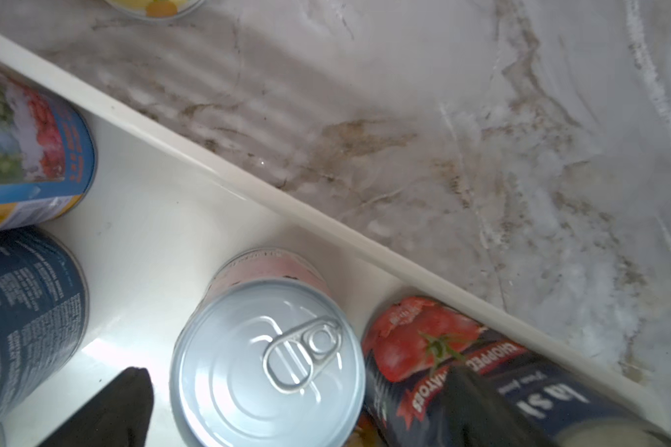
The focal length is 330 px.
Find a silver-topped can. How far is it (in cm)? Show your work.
Position in the image: (269, 379)
Edges: (188, 323), (355, 420)
Size in pixels = sqrt((355 - 188)^2 + (420 - 323)^2) = 193 px
True size ≈ 7.4 cm
Distance from the camera = focal length * true size / size in pixels = 330 * 7.4 / 193 = 12.7 cm
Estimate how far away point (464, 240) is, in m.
0.201
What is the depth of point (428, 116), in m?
0.197
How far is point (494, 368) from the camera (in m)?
0.115
